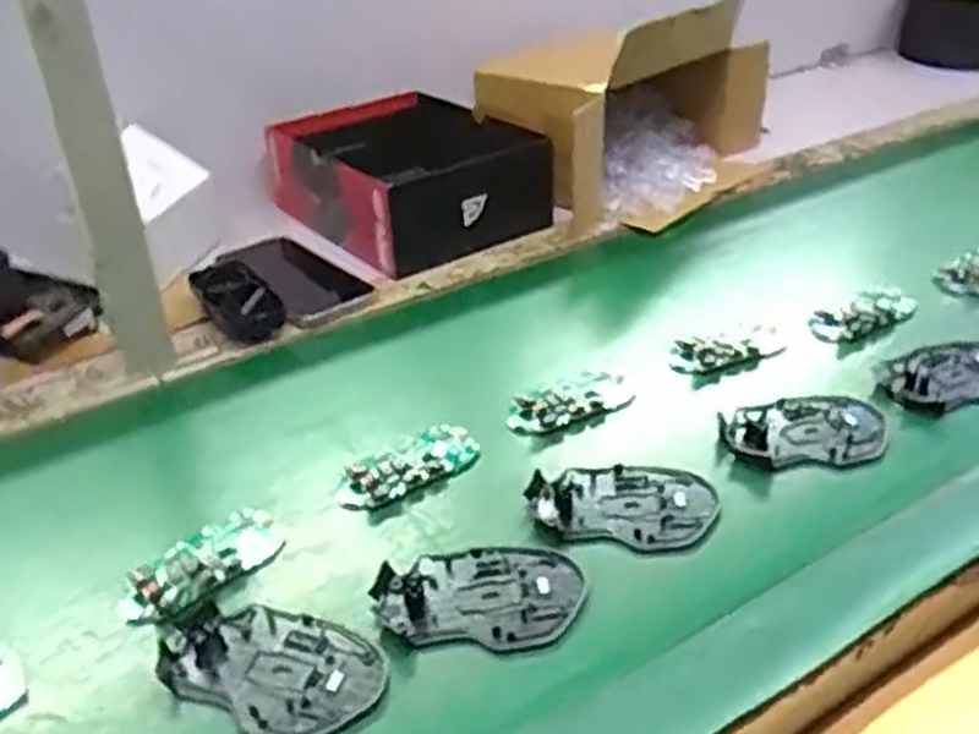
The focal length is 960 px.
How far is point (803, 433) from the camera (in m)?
0.649
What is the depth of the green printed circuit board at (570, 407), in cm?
68.4
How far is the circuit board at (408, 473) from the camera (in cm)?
62.9
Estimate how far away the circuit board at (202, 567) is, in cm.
55.7
